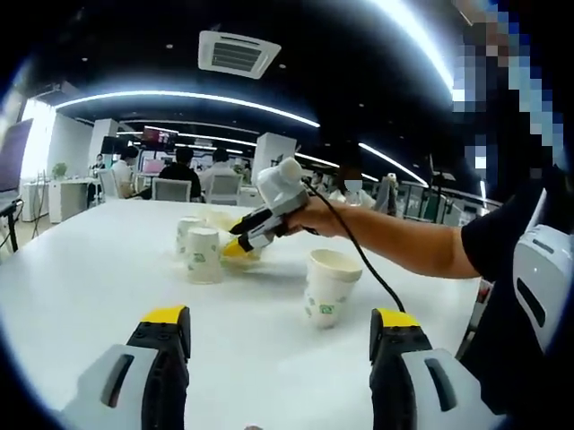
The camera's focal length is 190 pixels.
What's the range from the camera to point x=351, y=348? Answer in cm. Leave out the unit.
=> 18.4
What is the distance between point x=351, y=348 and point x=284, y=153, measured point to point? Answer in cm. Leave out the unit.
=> 523.6
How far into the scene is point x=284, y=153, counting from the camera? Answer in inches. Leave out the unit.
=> 196.1
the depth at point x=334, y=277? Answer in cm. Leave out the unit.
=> 19.9
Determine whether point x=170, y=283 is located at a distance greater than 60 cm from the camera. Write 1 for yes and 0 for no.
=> 0
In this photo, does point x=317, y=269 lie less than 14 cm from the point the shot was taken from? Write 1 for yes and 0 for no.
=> 0
